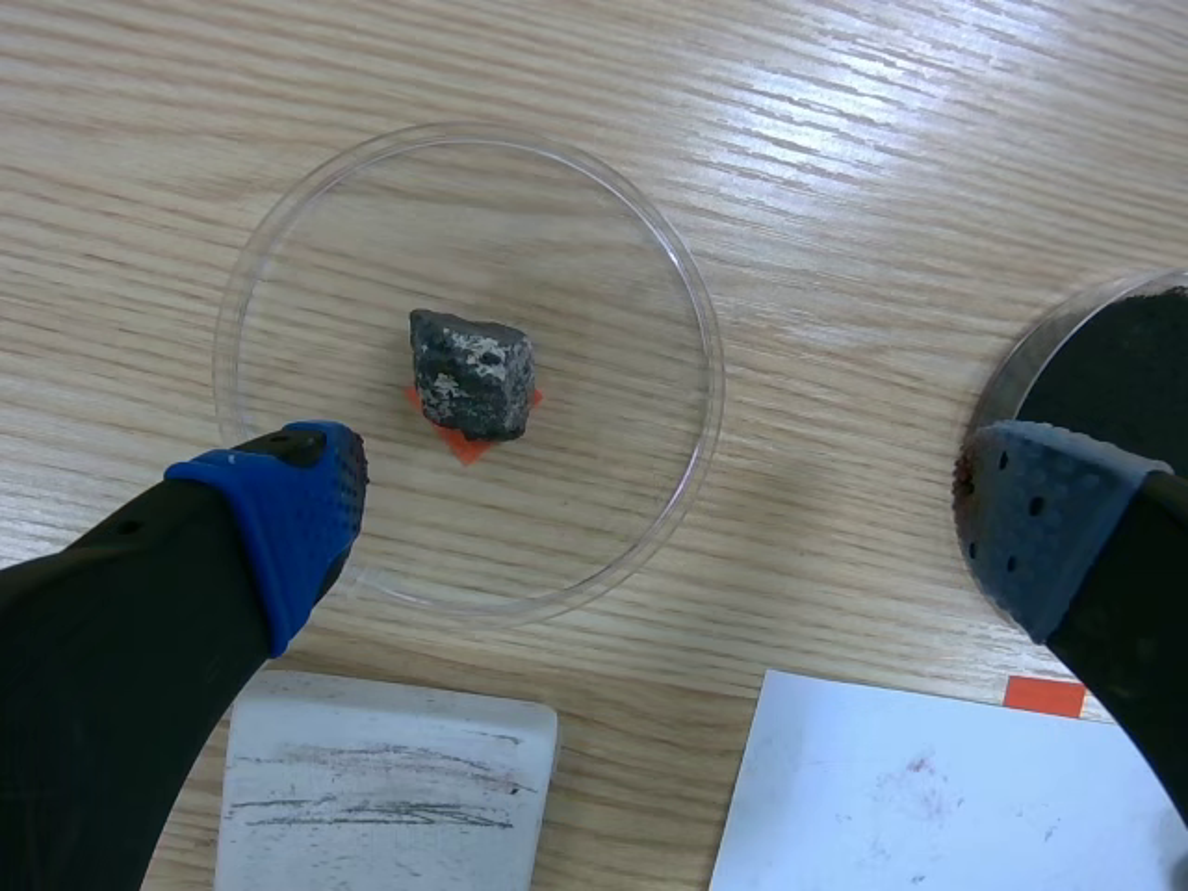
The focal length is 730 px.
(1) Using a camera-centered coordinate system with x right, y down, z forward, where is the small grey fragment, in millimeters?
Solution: (-21, -15, 118)
